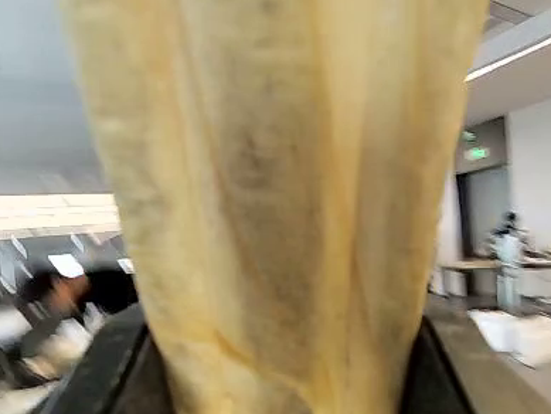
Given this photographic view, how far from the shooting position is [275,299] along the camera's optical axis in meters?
0.06

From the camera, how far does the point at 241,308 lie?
2.41 inches

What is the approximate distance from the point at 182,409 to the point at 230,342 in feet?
0.06

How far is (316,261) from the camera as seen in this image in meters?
0.06

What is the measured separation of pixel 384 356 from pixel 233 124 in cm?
4.3

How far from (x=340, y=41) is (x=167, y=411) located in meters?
0.06

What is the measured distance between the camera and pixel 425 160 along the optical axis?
0.196 feet

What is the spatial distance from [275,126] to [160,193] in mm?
18

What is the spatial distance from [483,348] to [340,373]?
0.02 metres

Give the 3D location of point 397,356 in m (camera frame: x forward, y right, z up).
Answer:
(0.067, 0.020, -0.024)

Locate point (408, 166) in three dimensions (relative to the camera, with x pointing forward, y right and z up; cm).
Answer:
(6.0, 1.9, 0.6)

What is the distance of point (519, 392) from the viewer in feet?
0.18

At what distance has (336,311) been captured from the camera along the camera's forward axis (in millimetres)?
63

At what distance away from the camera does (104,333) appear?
0.07 meters

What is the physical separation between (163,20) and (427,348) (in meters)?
0.06

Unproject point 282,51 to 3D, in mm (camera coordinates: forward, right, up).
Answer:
(53, 1, 18)

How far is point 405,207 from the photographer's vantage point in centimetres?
6.0

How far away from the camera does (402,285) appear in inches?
2.47
